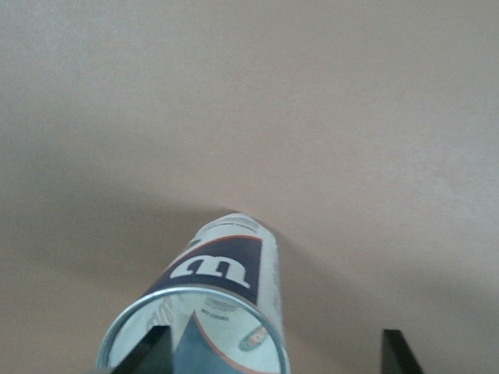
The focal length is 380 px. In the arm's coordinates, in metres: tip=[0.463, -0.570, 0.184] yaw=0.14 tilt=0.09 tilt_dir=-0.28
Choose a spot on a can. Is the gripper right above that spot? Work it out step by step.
Can: pixel (216, 295)
Where the gripper would land: (277, 352)
Gap right in the picture ~ -0.024 m
Gap up in the picture ~ 0.030 m
Picture right, in the arm's axes = (cos(yaw), sin(yaw)) = (cos(0.14), sin(0.14)) = (0.990, 0.140)
Picture up, in the arm's axes = (-sin(yaw), cos(yaw)) = (-0.140, 0.990)
Move = gap right * picture right + gap up * picture up = -0.024 * (0.990, 0.140) + 0.030 * (-0.140, 0.990) = (-0.028, 0.026) m
New position = tip + move = (0.463, -0.570) + (-0.028, 0.026) = (0.435, -0.544) m
Distance to move = sqrt((-0.028)**2 + 0.026**2) = 0.038 m
Lined up (within 0.02 m)? 0.038 >= 0.02, so no
